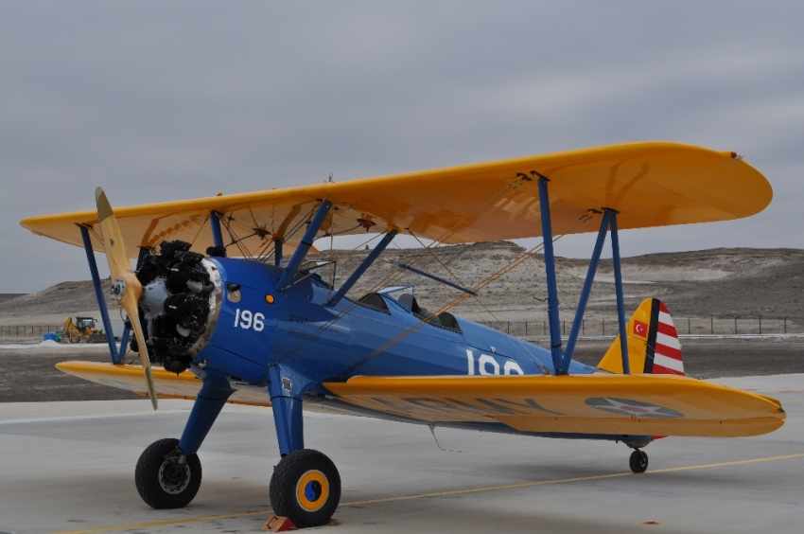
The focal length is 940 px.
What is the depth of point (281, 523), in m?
7.094
